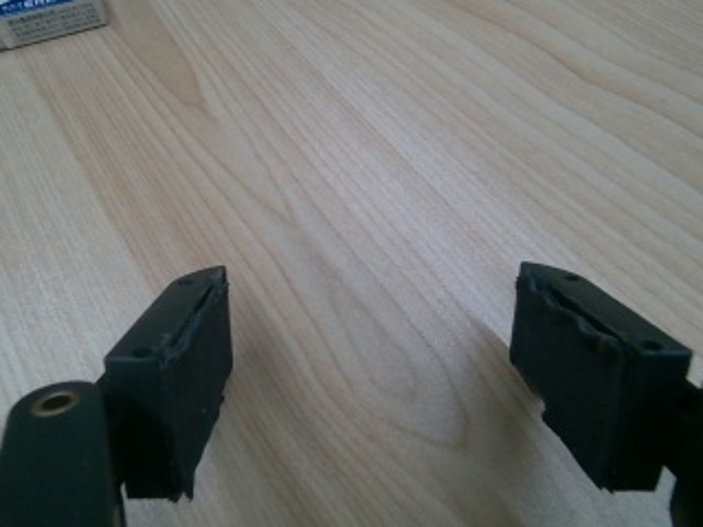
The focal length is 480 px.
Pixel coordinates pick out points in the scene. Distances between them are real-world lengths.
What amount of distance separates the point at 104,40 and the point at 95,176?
63mm

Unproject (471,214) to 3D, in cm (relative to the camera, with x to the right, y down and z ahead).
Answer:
(3.1, -1.3, 12.7)

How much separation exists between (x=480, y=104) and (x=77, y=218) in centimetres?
12.0

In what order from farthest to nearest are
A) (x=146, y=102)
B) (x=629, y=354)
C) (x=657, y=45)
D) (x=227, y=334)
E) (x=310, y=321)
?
1. (x=657, y=45)
2. (x=146, y=102)
3. (x=310, y=321)
4. (x=227, y=334)
5. (x=629, y=354)

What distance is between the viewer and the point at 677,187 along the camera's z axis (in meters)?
0.134

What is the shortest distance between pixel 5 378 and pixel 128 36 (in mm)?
120

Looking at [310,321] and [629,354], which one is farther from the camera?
[310,321]

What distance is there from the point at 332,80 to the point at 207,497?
12.2 centimetres

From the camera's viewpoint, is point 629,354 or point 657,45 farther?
point 657,45

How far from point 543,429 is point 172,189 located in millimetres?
107

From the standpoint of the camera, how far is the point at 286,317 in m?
0.110

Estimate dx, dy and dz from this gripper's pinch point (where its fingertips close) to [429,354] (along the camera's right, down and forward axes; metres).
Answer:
(0.013, 0.014, -0.006)

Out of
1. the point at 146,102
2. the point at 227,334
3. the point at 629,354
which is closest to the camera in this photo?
the point at 629,354

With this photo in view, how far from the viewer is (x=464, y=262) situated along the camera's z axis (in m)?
0.119

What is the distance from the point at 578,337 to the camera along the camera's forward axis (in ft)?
0.237

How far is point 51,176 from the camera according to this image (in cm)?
12.9

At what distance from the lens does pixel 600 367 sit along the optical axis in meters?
0.068

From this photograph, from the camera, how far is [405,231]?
0.404 feet

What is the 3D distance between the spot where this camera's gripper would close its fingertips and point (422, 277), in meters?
0.014

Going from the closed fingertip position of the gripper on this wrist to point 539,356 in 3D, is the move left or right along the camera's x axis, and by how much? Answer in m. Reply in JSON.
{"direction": "right", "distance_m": 0.028}

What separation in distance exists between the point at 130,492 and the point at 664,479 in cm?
8.6

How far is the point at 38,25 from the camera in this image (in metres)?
0.155

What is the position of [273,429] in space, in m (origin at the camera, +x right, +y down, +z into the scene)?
(-0.016, 0.034, 0.098)

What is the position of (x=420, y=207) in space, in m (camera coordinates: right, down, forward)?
(0.018, -0.015, 0.127)

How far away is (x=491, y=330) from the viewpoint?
0.110 meters

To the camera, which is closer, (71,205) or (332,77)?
(71,205)

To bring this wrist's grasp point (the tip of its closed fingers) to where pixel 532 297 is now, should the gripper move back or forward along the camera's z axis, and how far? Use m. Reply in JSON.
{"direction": "back", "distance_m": 0.029}
